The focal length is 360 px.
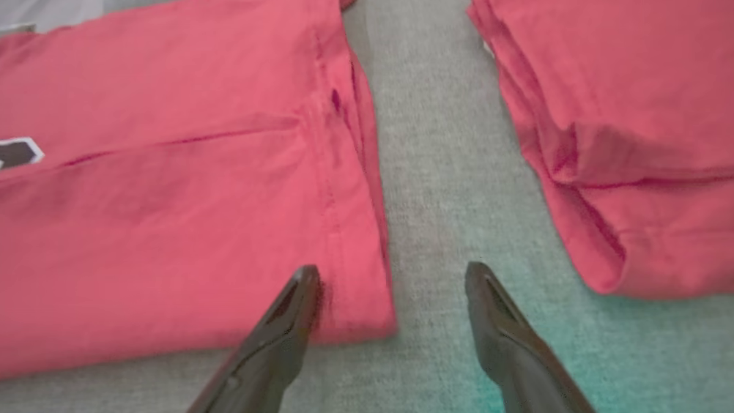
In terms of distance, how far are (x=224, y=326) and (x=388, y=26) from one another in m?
0.167

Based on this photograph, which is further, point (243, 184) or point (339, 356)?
point (243, 184)

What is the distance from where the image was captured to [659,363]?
86mm

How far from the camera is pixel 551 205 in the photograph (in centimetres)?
11.5

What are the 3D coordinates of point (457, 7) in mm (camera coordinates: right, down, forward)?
(49, -107, 203)

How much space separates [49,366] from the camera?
105 mm

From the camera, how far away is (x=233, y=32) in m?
0.207

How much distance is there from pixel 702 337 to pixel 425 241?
0.266 feet

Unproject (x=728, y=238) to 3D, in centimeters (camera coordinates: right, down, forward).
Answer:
(9.9, 0.8, 9.0)

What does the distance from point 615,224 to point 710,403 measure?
0.051 meters

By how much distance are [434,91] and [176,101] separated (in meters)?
0.115

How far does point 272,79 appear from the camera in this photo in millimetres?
164

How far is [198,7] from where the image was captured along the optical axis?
23.8cm

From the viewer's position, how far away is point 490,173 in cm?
12.7

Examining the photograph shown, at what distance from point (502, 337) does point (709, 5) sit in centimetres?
12.8

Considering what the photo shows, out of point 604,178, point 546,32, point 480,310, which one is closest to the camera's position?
point 480,310

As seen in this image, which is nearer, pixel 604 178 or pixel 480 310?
pixel 480 310

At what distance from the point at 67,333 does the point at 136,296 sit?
0.072ft

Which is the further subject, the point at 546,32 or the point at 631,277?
the point at 546,32

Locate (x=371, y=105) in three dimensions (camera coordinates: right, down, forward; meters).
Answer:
(0.002, -0.041, 0.153)

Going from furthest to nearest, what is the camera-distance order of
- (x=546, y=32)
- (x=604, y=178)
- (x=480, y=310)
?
(x=546, y=32) > (x=604, y=178) > (x=480, y=310)

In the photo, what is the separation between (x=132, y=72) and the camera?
198 mm

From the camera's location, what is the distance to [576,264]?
102mm
